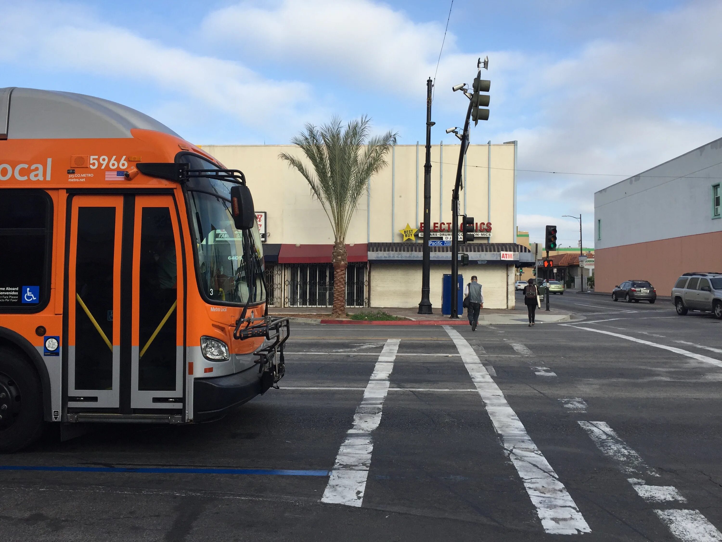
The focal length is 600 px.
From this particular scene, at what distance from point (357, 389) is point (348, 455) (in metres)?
3.22

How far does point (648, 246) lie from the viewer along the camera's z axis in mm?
50750

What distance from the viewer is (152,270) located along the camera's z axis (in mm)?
5695

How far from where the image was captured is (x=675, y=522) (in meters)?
4.36

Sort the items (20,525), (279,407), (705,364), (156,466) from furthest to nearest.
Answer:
(705,364), (279,407), (156,466), (20,525)

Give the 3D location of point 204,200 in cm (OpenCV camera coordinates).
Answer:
(-154, -69, 593)

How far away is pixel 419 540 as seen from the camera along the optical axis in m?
4.05

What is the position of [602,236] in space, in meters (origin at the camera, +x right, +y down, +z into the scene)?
(24.68, -3.50, 61.34)

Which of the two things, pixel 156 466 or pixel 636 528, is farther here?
pixel 156 466

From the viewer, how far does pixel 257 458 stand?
5801 mm

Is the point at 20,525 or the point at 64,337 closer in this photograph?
the point at 20,525

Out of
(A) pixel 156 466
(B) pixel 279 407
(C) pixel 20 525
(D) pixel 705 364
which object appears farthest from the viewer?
(D) pixel 705 364

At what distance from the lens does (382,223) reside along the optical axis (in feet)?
102

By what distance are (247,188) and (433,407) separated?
3.91 meters

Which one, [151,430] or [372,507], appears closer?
[372,507]

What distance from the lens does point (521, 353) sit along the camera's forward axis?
13148mm

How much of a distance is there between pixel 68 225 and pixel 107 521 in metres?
2.83

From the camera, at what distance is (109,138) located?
581 cm

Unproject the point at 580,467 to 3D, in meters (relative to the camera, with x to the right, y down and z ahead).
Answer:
(2.02, 1.81, 5.55)

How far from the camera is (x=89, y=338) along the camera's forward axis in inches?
223

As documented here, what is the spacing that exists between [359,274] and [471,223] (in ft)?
29.7

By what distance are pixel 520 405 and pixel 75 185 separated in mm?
6011

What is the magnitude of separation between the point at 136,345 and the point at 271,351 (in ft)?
4.91
